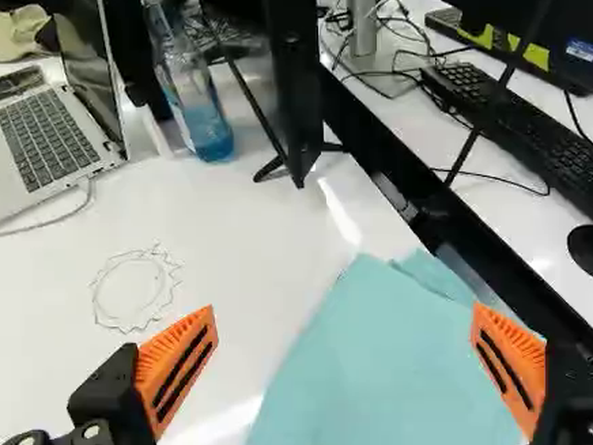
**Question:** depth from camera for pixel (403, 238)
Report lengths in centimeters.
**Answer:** 40.8 centimetres

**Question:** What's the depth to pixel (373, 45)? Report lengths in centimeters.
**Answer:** 67.3 centimetres

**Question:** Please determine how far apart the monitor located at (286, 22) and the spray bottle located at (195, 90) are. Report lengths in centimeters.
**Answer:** 20.7 centimetres

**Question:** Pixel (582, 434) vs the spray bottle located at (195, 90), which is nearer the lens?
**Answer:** Pixel (582, 434)

